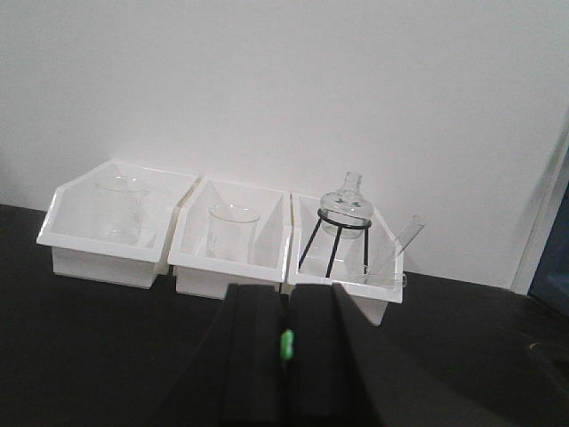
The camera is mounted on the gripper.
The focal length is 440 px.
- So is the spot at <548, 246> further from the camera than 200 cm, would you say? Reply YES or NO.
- NO
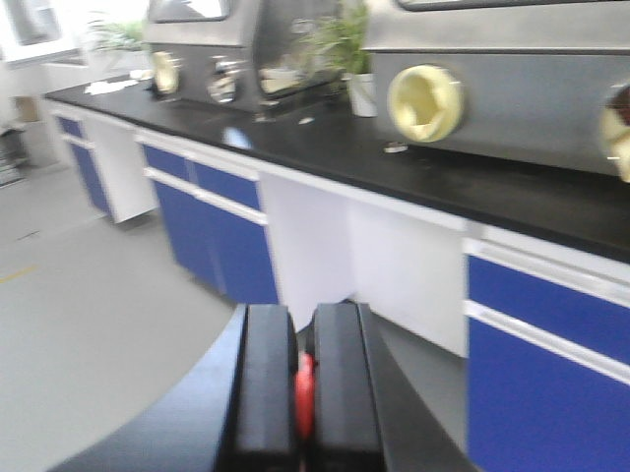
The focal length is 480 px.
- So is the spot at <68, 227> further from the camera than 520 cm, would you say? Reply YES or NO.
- NO
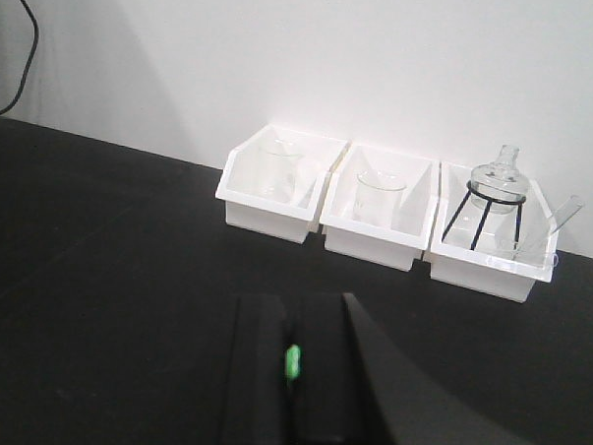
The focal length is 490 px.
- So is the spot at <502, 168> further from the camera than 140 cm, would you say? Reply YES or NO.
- NO
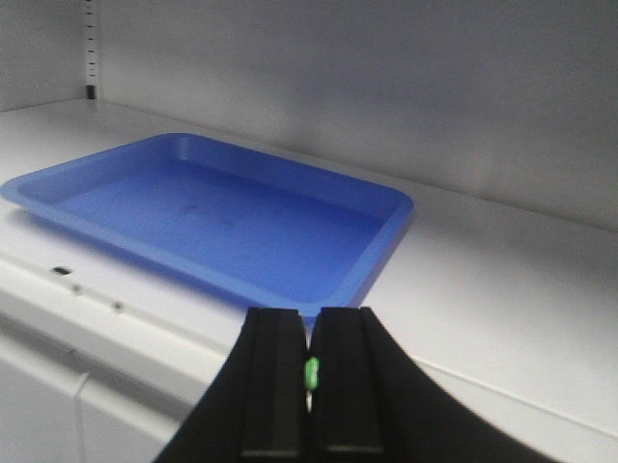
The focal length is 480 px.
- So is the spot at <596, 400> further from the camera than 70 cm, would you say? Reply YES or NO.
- NO
